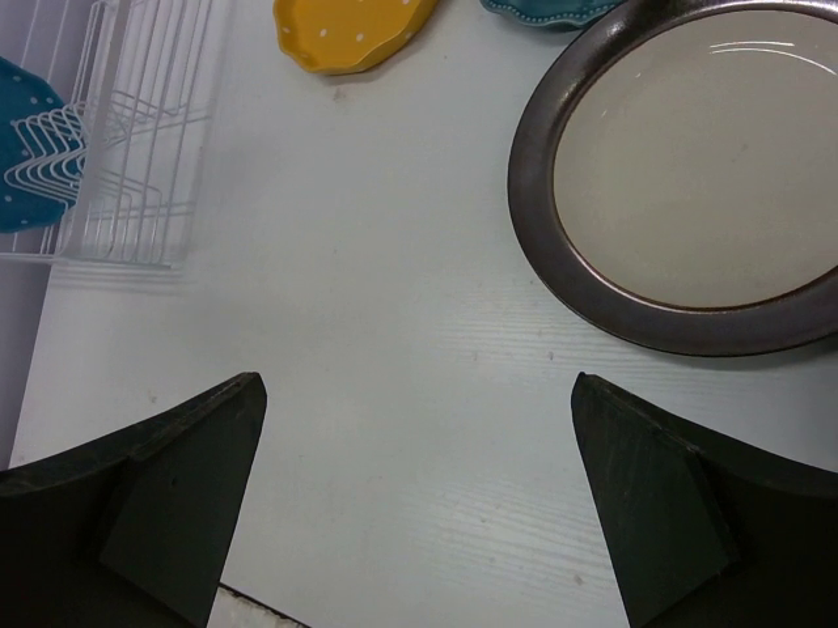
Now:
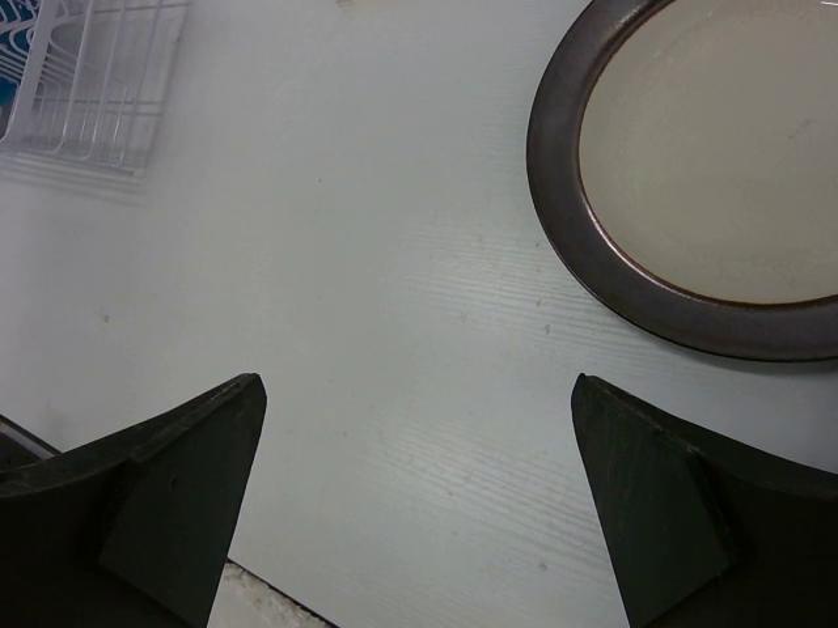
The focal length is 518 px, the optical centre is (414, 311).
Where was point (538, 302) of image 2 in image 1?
[539, 333]
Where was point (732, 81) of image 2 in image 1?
[677, 121]
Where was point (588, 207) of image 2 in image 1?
[569, 243]
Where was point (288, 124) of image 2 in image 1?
[303, 207]
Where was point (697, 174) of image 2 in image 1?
[660, 202]
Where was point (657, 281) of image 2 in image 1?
[640, 299]
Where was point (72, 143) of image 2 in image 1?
[118, 247]
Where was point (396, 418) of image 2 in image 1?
[425, 456]
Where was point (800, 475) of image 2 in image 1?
on the gripper
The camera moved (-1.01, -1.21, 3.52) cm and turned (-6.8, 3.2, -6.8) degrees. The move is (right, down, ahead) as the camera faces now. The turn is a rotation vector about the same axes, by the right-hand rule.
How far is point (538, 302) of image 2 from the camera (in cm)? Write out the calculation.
Match in image 1: (539, 333)
Lens distortion: small
Corrected for the turn = (539, 333) rotated by (6.8, -3.2, 6.8) degrees = (509, 284)
Shift in x = 509 - 538 = -29 px
Pixels from centre = 509 - 414 = 95 px
Depth = (focal length · move right - pixels from centre · move ahead) / shift = (518 · (-1.01) - 95 · 3.52) / (-29) = (-523.18 - 334.4) / (-29) = -857.58 / (-29) = 29.6 cm
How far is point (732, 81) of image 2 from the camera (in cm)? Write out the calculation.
Match in image 1: (677, 121)
Lens distortion: small
Corrected for the turn = (677, 121) rotated by (6.8, -3.2, 6.8) degrees = (678, 87)
Shift in x = 678 - 732 = -54 px
Pixels from centre = 678 - 414 = 264 px
Depth = (focal length · move right - pixels from centre · move ahead) / shift = (518 · (-1.01) - 264 · 3.52) / (-54) = (-523.18 - 929.28) / (-54) = -1452.46 / (-54) = 26.9 cm
